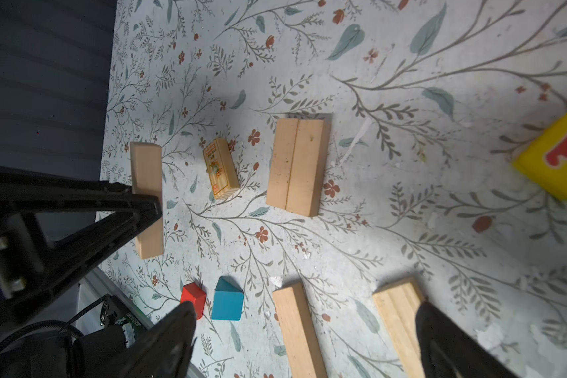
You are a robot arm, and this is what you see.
How far should the jaws open to grab the plain plank @ x=314, y=131?
Answer: About 1.1 inches
Which object, the yellow cube @ x=552, y=165 or the grooved tan plank @ x=287, y=124, has more distance to the camera?
Answer: The grooved tan plank
For this image, determine the depth of the smooth tan plank @ x=289, y=299.
Answer: About 7.4 inches
